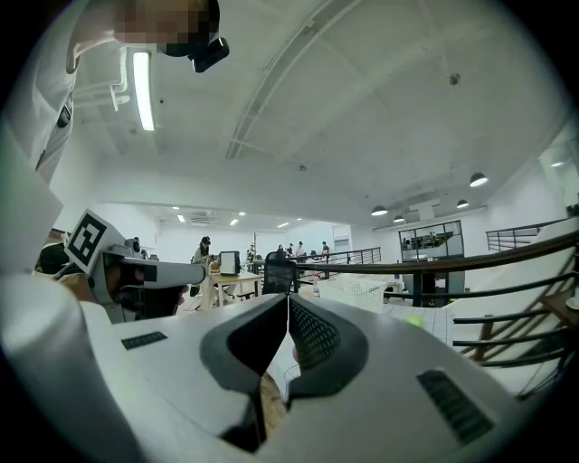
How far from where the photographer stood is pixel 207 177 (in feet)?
8.574

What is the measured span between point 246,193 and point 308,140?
186.8cm

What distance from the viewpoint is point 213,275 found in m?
2.369

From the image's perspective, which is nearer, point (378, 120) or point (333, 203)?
point (378, 120)

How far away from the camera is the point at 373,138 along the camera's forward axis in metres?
2.486

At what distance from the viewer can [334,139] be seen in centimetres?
266.4

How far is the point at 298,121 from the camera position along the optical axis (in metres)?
2.198

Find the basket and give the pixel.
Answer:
(362, 292)

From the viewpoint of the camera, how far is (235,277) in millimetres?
2295

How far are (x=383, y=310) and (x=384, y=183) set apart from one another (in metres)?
4.841

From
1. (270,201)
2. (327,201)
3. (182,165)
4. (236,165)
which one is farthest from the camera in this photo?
(327,201)

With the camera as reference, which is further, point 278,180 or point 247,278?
point 278,180

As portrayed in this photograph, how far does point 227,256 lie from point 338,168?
3.702 meters

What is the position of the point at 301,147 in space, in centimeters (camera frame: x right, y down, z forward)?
(25.3, -190.6, 294.4)

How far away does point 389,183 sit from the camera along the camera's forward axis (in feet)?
13.263

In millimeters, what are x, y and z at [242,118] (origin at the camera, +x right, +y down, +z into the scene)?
(-800, -1816, 1827)

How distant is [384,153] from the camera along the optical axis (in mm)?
2846

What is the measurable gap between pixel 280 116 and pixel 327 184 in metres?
2.921
